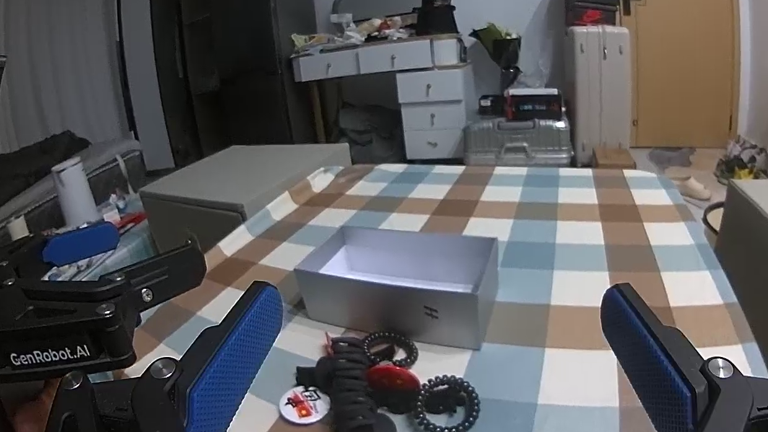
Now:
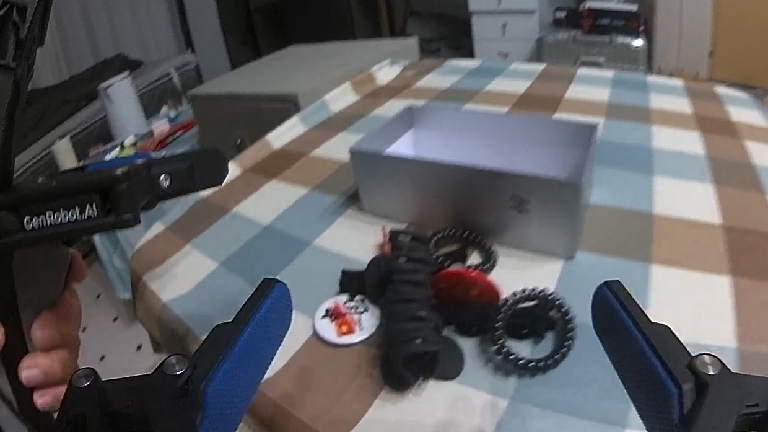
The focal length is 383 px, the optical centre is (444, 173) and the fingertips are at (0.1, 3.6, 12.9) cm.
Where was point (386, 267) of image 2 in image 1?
[331, 365]
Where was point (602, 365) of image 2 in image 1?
[503, 427]
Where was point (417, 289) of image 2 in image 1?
[355, 381]
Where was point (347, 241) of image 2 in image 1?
[298, 343]
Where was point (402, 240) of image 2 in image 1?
[341, 346]
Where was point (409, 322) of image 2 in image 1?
[352, 405]
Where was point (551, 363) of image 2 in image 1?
[462, 429]
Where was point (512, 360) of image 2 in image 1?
[431, 428]
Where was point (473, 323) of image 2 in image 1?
[400, 404]
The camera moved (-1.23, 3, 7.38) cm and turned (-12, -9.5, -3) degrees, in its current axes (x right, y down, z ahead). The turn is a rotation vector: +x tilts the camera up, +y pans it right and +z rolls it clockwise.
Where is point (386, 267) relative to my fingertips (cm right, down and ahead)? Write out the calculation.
Same point in image 1: (331, 365)
Lens distortion: too large to triangulate
Estimated depth ≈ 20.8 cm
Right of the camera ≈ -3.3 cm
Down from the camera ≈ 5.2 cm
Offset = (right, down, depth) - fingertips = (-3.3, 5.2, 20.8) - (0.1, 3.6, 12.9) = (-3.4, 1.6, 7.9) cm
Is that point where the fingertips would close? no
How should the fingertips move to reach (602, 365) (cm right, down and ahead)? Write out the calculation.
Same point in image 1: (503, 427)
Lens distortion: too large to triangulate
Estimated depth ≈ 17.8 cm
Right of the camera ≈ 8.7 cm
Down from the camera ≈ 10.5 cm
Offset = (right, down, depth) - fingertips = (8.7, 10.5, 17.8) - (0.1, 3.6, 12.9) = (8.6, 6.9, 4.9) cm
Is that point where the fingertips would close? no
